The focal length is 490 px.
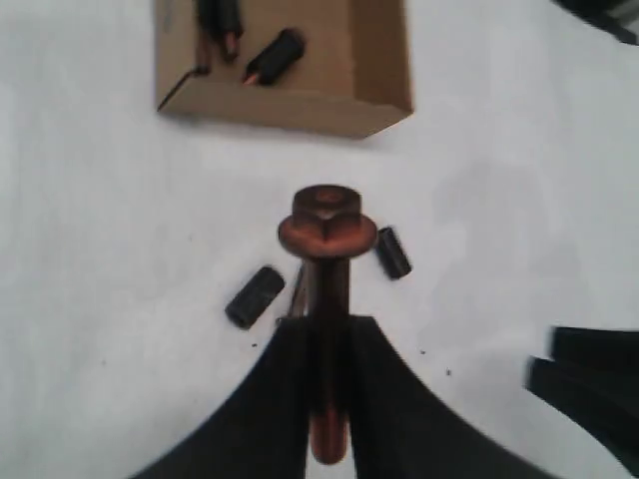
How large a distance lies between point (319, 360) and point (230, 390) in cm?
18.4

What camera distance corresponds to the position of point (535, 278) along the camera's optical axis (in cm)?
45.8

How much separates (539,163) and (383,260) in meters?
0.25

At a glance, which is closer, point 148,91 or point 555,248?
point 148,91

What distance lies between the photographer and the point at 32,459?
0.21 metres

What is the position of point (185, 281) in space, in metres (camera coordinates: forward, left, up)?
(0.267, 0.073, -0.034)

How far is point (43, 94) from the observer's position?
0.791ft

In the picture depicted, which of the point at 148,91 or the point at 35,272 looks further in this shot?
the point at 148,91

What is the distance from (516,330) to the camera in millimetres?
427

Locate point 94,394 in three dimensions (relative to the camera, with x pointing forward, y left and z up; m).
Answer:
(0.233, 0.106, -0.083)

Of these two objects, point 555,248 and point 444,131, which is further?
point 555,248

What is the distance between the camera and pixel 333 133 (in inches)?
12.79

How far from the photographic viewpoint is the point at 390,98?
1.067ft

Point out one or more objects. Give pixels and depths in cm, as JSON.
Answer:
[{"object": "bolt", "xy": [328, 235], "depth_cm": 9.0}]

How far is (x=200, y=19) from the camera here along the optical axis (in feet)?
0.93

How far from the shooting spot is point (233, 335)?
27.8 centimetres

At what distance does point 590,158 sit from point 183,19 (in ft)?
1.61

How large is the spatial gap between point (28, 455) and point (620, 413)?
10.58 inches
